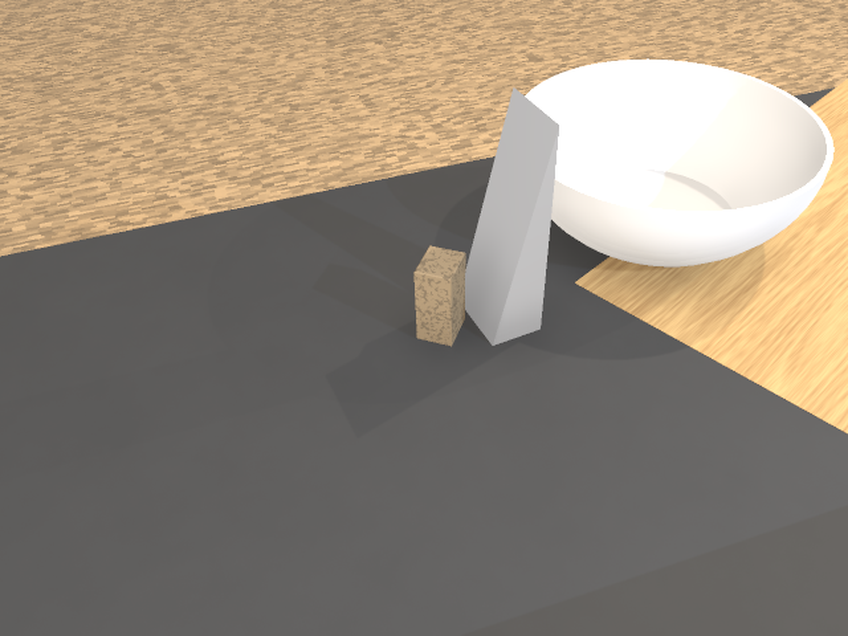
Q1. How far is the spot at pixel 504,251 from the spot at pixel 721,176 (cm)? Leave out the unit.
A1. 27.3

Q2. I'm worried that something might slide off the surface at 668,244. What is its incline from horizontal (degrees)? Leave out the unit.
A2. 71

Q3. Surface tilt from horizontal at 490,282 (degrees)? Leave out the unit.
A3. 76

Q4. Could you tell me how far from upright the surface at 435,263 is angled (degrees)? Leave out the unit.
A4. 90

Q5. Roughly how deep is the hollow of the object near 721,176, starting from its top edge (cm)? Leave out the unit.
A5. 8.2

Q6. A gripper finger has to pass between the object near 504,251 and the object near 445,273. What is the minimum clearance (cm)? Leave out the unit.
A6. 0.5

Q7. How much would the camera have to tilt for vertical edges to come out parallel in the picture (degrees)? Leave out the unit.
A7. 42

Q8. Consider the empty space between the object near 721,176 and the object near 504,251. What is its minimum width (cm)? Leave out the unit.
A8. 3.6

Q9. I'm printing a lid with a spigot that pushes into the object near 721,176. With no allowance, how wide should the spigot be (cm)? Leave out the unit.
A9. 23.3

